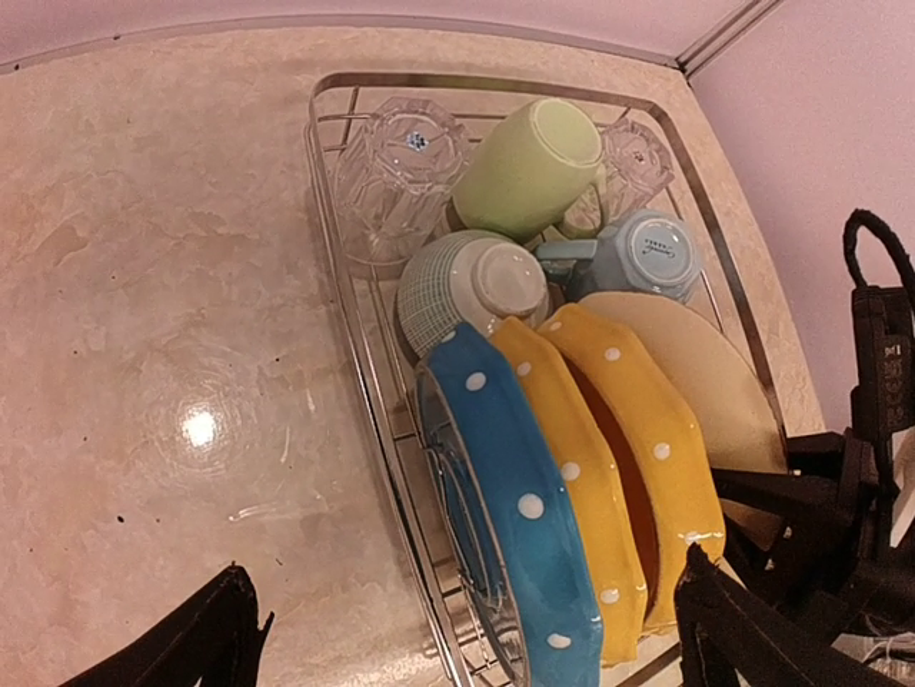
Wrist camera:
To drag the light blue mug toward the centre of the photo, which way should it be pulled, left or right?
Left
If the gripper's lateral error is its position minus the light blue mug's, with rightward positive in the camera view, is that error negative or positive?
Negative
